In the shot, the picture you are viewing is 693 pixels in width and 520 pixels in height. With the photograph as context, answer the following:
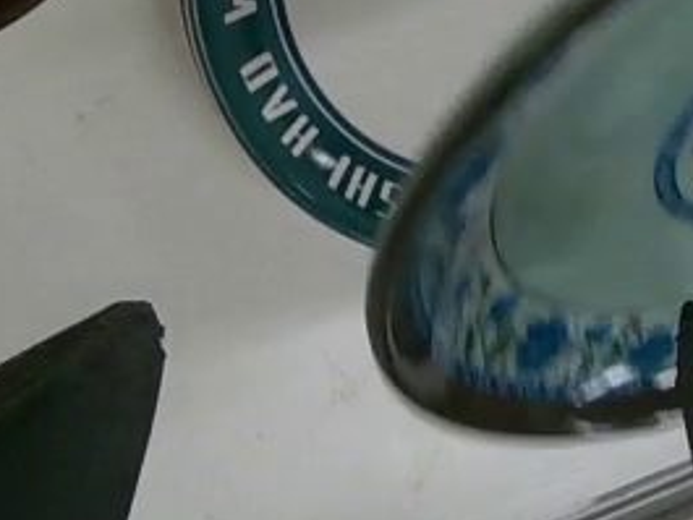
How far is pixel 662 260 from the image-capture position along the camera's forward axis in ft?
0.57

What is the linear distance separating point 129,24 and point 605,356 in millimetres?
169

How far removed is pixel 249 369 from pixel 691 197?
207 millimetres

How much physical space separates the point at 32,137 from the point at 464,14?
0.419 feet

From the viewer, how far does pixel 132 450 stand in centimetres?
14.7

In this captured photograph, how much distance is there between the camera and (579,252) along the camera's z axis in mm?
161

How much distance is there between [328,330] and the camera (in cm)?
34.4

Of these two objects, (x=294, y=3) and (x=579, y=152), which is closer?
(x=579, y=152)

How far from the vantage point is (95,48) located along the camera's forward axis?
0.29m

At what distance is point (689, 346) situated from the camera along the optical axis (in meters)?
0.14

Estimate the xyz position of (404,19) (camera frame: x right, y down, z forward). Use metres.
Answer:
(0.017, -0.070, 0.293)

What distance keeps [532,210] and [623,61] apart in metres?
0.03

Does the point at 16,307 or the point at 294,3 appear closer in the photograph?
the point at 294,3

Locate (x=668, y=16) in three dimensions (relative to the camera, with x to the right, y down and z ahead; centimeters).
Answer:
(3.8, -2.8, 11.5)

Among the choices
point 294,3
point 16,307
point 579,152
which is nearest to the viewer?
point 579,152

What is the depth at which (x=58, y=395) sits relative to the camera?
0.12 meters

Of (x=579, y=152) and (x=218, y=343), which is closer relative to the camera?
(x=579, y=152)

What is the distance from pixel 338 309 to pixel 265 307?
0.080 feet

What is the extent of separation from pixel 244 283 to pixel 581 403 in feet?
0.52

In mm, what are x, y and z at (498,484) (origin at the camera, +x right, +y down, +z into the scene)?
(58, 85, 390)

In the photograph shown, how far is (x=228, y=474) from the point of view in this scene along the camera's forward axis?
0.36 metres

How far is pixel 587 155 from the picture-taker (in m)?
0.14

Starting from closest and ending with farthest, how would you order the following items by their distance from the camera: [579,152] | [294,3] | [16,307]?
[579,152], [294,3], [16,307]
